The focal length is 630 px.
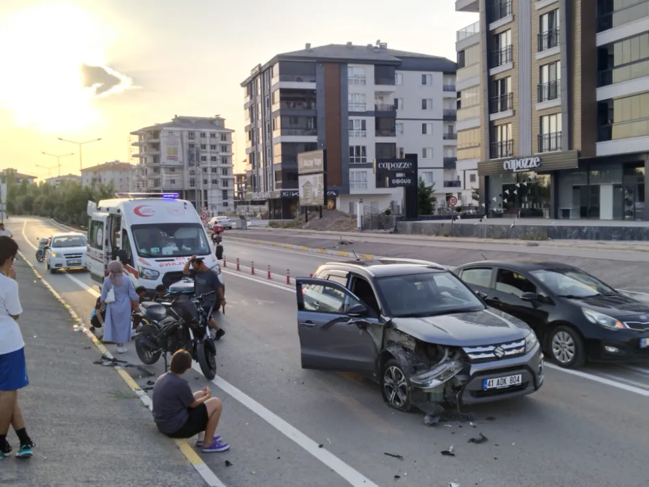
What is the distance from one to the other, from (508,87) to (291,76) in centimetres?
3630

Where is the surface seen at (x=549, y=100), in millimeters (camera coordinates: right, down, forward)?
(14980, -9490, 41812)

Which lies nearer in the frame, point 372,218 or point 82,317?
point 82,317

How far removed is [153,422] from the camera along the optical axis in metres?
6.79

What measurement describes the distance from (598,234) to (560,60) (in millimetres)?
16603

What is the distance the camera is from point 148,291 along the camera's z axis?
44.2 feet

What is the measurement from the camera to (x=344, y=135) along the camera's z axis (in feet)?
253

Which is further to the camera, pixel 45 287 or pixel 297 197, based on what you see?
pixel 297 197

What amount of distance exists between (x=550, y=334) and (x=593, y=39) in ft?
117

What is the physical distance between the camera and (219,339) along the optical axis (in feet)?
38.8

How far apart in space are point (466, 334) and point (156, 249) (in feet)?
31.2

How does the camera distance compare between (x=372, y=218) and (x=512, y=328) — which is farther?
(x=372, y=218)

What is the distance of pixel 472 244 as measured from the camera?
3222cm

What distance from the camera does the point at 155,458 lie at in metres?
5.68

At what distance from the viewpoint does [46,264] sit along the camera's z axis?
91.6ft

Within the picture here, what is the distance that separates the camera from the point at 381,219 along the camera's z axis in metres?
48.7

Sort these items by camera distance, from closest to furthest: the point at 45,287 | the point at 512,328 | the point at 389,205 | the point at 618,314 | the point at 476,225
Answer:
the point at 512,328 → the point at 618,314 → the point at 45,287 → the point at 476,225 → the point at 389,205

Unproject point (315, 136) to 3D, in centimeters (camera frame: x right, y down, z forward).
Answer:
(-116, -1314, 7725)

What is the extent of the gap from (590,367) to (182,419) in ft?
19.7

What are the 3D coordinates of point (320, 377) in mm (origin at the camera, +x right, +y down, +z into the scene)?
(-60, 1913, 8961)

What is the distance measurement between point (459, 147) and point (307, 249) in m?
23.9

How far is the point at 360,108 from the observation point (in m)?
77.8

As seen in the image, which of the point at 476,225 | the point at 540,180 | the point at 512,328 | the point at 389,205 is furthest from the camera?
the point at 389,205
